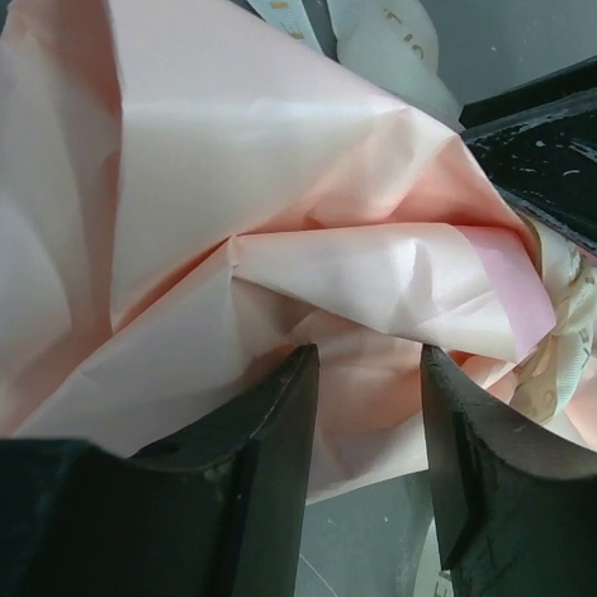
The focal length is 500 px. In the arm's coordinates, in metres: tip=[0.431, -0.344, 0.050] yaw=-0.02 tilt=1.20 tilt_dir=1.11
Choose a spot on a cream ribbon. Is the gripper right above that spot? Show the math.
Cream ribbon: pixel (550, 374)
Spot straight below the gripper: (367, 357)
Error right in the picture ≈ 0.075 m
Error up in the picture ≈ -0.006 m
Picture right, in the arm's axes = (cos(yaw), sin(yaw)) = (cos(-0.02), sin(-0.02)) = (1.000, -0.020)
Picture up, in the arm's axes = (-sin(yaw), cos(yaw)) = (0.020, 1.000)
Move = error right × picture right + error up × picture up = 0.075 × (1.000, -0.020) + (-0.006) × (0.020, 1.000) = (0.075, -0.007) m
New position = tip + move = (0.431, -0.344) + (0.075, -0.007) = (0.506, -0.351) m
Length of the move = √(0.075² + (-0.007)²) = 0.075 m
Lined up (within 0.02 m)? 0.075 ≥ 0.02, so no
